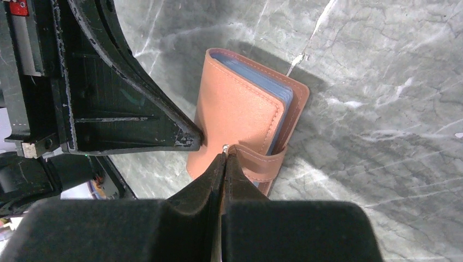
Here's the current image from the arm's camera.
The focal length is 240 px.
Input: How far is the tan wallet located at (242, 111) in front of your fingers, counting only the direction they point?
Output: Roughly 0.020 meters.
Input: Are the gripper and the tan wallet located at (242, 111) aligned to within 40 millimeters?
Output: Yes
